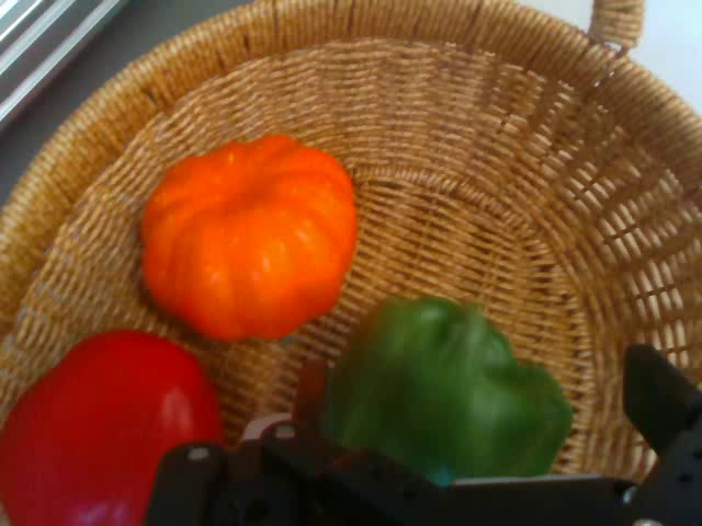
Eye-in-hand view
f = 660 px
| depth of the basket at pixel (517, 186) | 0.280 meters |
| the orange pumpkin-shaped fruit at pixel (250, 237) camera depth | 0.214 meters |
| measured depth of the green pepper at pixel (443, 388) | 0.191 meters |
| the red pepper at pixel (105, 434)/the spot at (263, 53) farther from lens | the spot at (263, 53) |
